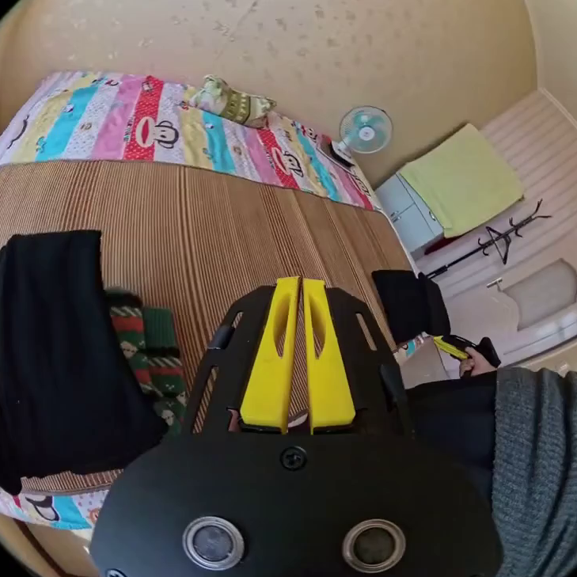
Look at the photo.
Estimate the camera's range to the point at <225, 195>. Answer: 72.2 cm
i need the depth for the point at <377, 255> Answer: 115.4 cm
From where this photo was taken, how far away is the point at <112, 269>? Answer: 42.8 cm
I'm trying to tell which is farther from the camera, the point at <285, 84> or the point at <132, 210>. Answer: The point at <285, 84>
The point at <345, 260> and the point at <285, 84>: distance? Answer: 119.2 cm
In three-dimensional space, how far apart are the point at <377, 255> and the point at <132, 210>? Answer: 112.4 cm
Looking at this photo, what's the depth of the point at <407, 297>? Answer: 104.8 cm
